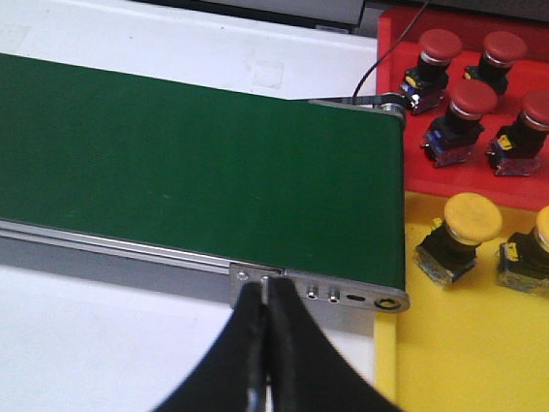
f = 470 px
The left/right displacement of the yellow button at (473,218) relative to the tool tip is 13.8 centimetres right.
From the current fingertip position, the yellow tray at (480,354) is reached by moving 15.1 centimetres right, 15.6 centimetres down and 17.3 centimetres forward.
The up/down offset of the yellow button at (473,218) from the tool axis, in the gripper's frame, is 5.9 centimetres down.
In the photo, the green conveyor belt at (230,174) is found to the left of the gripper.
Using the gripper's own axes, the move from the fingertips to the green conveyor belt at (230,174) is 2.5 centimetres left, 3.9 centimetres down and 22.2 centimetres forward.
